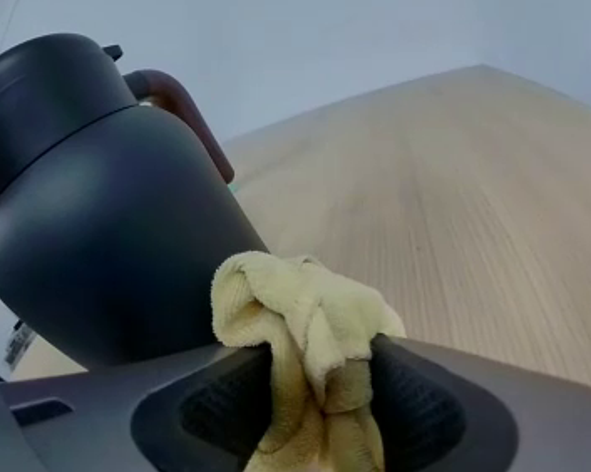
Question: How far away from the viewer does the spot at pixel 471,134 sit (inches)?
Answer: I'd estimate 11.7 in.

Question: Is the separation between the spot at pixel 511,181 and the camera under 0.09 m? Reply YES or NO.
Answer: NO

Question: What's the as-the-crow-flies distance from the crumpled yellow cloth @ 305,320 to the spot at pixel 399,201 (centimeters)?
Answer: I get 20.7 cm.

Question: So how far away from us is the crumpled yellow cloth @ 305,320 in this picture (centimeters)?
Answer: I'd say 9.1 cm.

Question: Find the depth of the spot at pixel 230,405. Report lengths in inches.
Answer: Somewhere near 2.9 in.

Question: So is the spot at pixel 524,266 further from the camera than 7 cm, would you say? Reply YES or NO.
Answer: YES

